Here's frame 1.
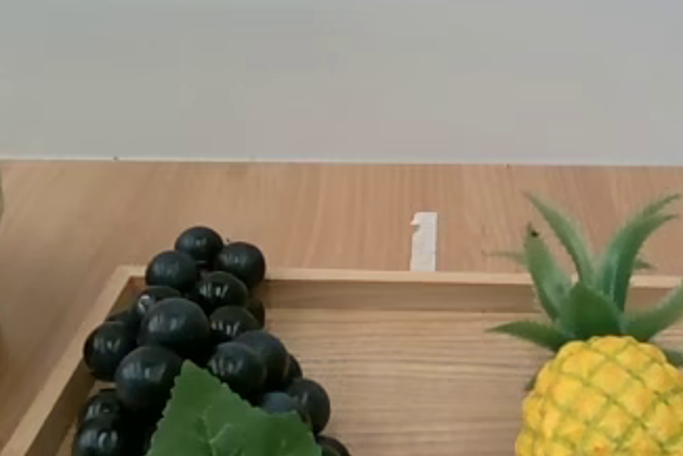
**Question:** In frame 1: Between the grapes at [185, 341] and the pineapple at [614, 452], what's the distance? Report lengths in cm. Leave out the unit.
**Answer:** 13.2

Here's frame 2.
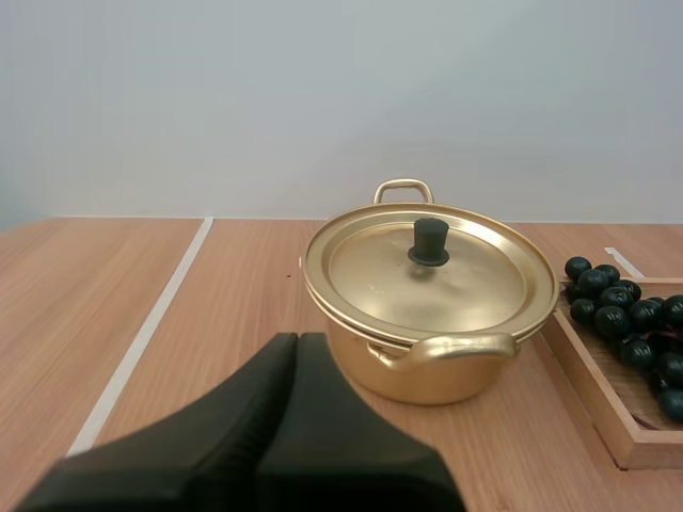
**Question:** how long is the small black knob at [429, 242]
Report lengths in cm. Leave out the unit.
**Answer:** 3.3

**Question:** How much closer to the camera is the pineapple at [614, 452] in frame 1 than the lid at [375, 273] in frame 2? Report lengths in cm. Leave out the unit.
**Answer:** 5.9

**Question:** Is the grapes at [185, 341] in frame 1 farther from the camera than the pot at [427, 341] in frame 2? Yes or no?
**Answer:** yes

